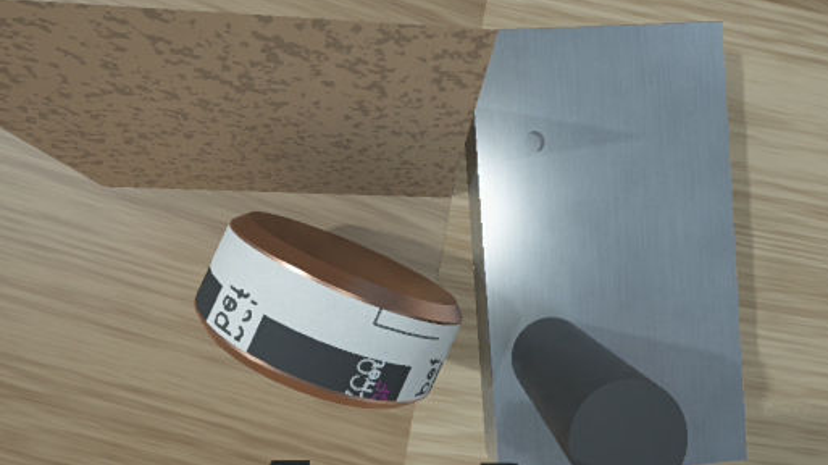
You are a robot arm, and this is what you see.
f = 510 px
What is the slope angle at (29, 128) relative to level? 73°
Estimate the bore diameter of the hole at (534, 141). 0.3 in
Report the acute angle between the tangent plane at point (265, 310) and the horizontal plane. 21°
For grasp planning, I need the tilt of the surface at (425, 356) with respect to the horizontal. 50°
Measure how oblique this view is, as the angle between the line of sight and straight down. 3°
